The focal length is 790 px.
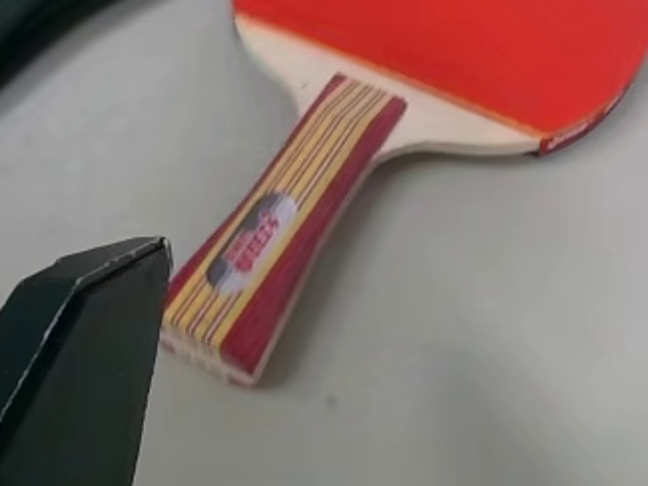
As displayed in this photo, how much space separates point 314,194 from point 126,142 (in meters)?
0.07

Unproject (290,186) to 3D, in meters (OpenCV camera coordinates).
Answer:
(-0.009, -0.015, 0.209)

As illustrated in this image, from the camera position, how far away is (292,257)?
20.1 centimetres

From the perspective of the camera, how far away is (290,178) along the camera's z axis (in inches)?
8.31

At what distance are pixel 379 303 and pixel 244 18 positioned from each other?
0.350 feet

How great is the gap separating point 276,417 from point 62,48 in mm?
144

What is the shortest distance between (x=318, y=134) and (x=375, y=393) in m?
0.07

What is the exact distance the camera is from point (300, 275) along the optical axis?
203 mm

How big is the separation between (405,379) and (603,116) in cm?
10.9

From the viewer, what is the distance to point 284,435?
7.88 inches

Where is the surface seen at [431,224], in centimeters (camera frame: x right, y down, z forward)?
(3.1, -0.6, 23.1)

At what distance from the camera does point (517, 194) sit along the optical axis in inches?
9.34

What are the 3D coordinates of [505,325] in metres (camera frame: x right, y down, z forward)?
(0.049, 0.022, 0.216)

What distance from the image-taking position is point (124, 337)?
0.09 m

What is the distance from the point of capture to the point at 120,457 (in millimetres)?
86

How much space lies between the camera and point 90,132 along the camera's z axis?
9.64 inches

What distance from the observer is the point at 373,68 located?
247 mm

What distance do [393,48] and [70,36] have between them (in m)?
0.11
